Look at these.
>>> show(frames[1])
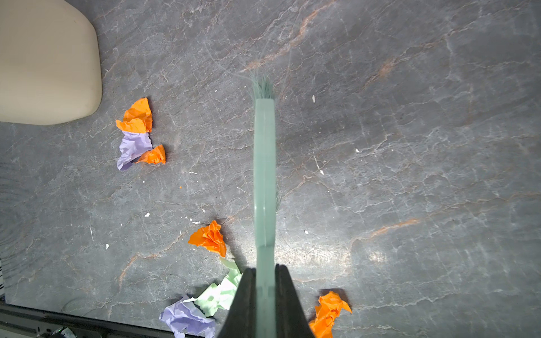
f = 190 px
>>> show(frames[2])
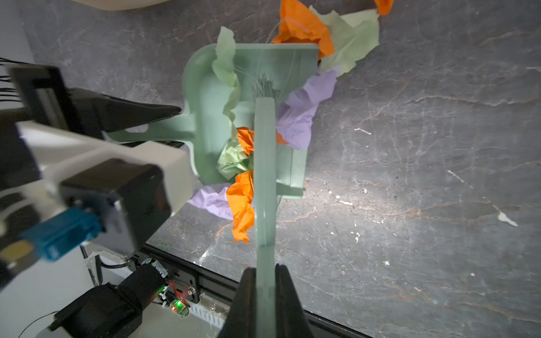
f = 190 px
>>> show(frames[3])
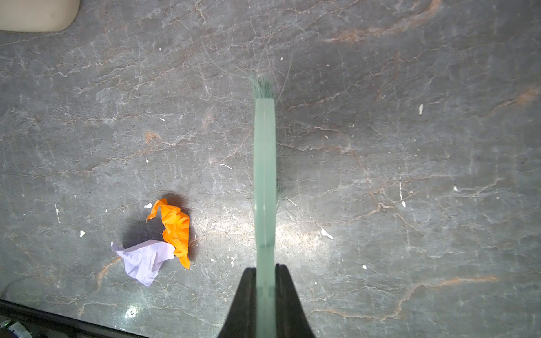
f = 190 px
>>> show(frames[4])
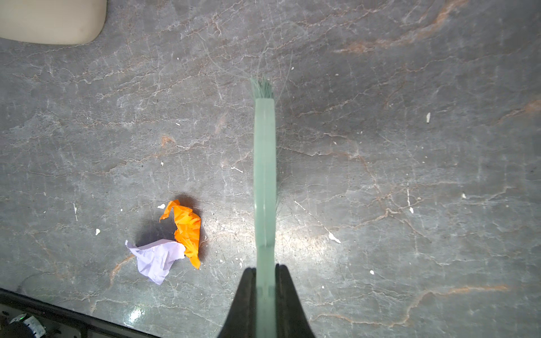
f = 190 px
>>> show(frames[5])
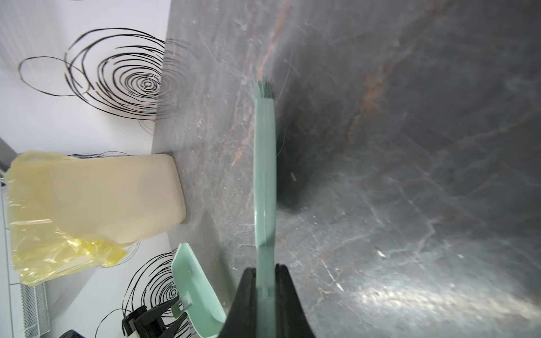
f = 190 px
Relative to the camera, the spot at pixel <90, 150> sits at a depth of 73.5 centimetres.
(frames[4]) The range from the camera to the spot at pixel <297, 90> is 20.6 centimetres.
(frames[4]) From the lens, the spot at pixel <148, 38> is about 23.0 centimetres away.
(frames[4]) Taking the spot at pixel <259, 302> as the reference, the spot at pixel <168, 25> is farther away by 15.4 centimetres.
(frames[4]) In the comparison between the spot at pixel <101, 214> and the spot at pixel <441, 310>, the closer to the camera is the spot at pixel <441, 310>.
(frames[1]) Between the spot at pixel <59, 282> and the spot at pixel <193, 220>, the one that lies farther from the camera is the spot at pixel <59, 282>.
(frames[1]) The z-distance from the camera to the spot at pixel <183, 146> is 30.3 centimetres.
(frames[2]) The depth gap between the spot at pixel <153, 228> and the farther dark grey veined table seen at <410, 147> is 8.0 centimetres.
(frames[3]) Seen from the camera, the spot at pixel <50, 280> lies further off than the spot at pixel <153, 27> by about 7.8 centimetres.
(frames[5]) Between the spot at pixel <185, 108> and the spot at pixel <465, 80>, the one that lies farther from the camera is the spot at pixel <185, 108>.
